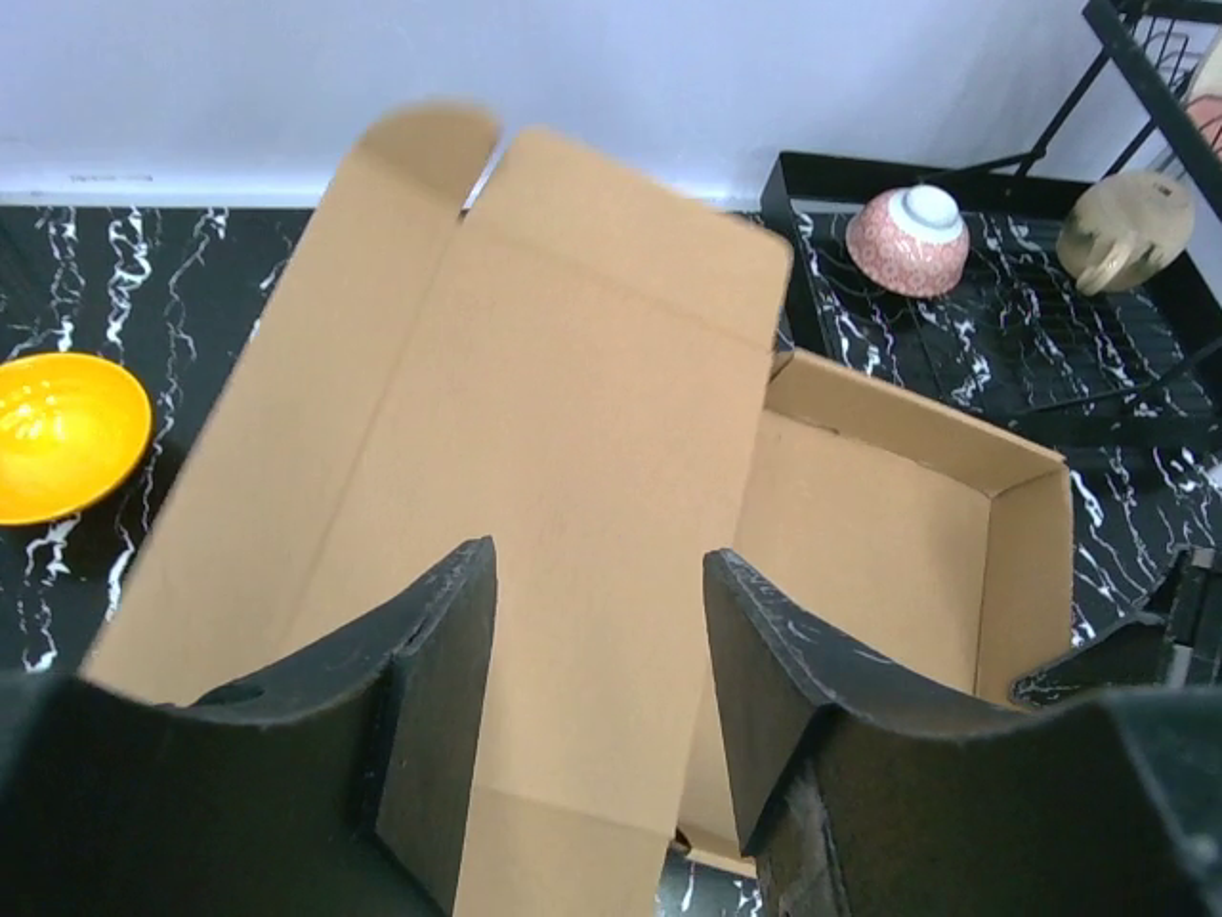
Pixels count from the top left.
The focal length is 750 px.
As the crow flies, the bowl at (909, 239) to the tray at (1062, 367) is 20.2 cm.
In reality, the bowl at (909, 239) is 10.7 cm wide.
